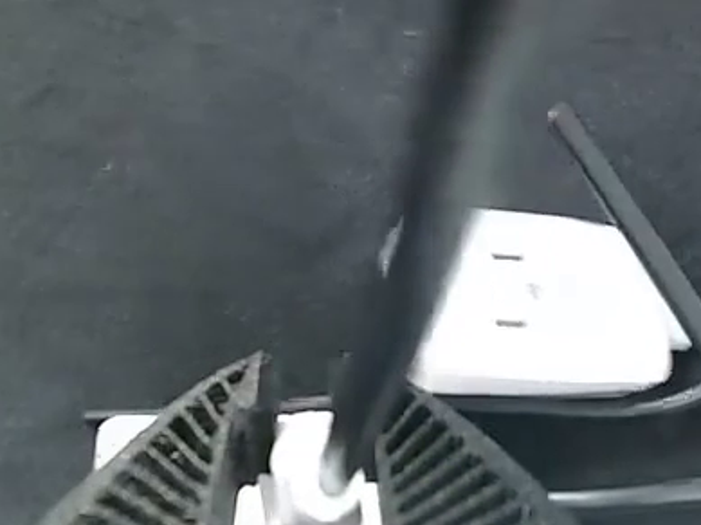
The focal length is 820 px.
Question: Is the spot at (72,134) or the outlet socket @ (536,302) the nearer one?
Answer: The outlet socket @ (536,302), I think.

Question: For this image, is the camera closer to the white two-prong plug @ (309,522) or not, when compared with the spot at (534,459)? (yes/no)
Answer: yes

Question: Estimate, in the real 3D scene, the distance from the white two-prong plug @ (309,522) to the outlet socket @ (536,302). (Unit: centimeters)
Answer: Best guess: 5.5 centimeters.

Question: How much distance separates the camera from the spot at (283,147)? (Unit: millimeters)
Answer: 183 millimeters from the camera.

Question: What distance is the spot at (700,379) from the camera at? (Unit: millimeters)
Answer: It's roughly 153 millimeters from the lens.

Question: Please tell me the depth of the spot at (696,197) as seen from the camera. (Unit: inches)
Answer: Roughly 6.5 inches.

